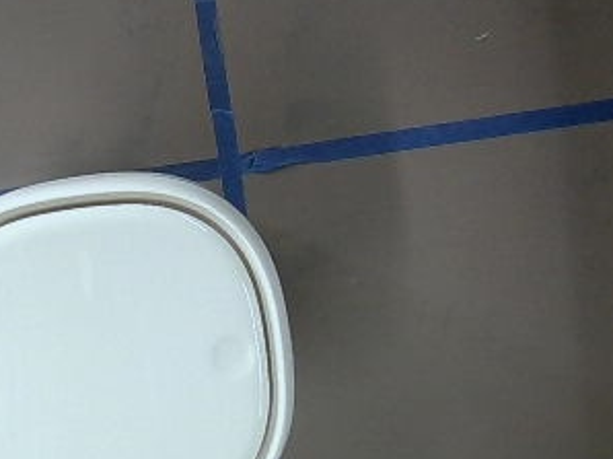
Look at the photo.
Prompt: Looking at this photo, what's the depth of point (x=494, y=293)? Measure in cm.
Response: approx. 46.9 cm

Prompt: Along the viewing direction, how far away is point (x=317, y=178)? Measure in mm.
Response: approx. 453 mm

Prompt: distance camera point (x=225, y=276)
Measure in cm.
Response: approx. 31.6 cm

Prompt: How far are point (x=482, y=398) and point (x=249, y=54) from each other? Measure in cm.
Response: approx. 20.0 cm

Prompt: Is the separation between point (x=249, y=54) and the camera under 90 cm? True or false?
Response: true

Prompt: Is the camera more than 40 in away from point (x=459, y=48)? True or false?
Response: false

